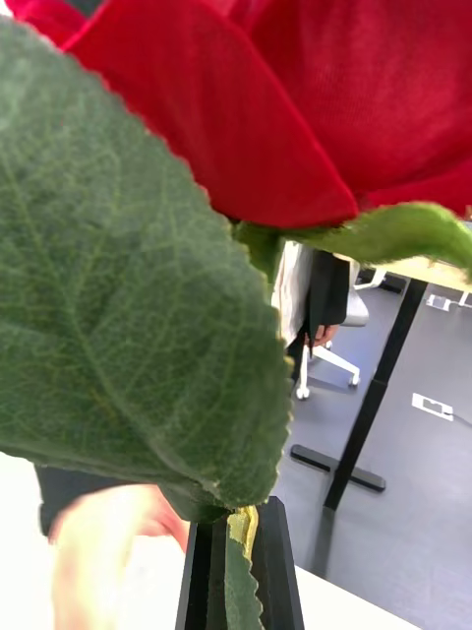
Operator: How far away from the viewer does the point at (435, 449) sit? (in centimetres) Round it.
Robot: 184 centimetres.
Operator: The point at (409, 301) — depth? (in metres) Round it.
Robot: 1.06 metres.
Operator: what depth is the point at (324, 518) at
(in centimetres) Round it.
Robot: 139 centimetres.
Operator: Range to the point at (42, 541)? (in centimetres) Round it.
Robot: 43 centimetres.
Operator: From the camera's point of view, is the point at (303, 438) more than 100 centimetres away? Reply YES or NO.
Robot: YES.
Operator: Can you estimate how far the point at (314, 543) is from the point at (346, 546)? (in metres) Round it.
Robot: 0.12 metres.
